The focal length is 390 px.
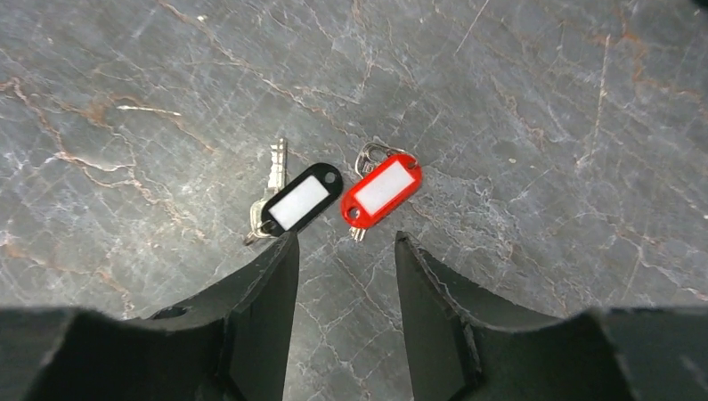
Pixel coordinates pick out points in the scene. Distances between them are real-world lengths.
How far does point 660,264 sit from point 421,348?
192mm

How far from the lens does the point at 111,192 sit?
0.651 feet

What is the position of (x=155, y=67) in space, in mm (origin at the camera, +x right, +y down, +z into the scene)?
(-108, -73, 207)

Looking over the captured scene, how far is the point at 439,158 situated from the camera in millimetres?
210

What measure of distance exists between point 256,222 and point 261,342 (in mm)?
123

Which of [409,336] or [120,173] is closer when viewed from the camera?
[409,336]

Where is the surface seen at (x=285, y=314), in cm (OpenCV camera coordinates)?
(-2.0, 3.3, 11.3)

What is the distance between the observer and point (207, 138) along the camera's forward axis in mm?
204

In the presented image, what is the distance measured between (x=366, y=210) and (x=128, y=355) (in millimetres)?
163

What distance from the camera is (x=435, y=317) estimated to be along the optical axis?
0.257 feet

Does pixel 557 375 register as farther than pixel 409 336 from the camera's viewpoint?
No

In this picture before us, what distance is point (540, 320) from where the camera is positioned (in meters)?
0.068

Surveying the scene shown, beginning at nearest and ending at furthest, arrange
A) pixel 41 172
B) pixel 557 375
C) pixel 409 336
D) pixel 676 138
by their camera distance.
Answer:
pixel 557 375
pixel 409 336
pixel 41 172
pixel 676 138

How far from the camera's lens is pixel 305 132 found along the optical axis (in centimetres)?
20.7

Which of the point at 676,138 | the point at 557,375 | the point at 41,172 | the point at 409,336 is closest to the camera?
the point at 557,375

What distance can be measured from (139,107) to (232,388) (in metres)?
0.187

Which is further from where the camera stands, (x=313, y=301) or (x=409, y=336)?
(x=313, y=301)

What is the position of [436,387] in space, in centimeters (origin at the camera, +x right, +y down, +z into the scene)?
(1.7, 3.7, 7.7)

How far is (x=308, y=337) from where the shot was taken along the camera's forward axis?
0.196m

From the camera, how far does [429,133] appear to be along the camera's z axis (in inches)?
8.31

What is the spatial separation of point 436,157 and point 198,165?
0.419ft

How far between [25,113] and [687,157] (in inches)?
14.37

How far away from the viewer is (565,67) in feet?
0.720
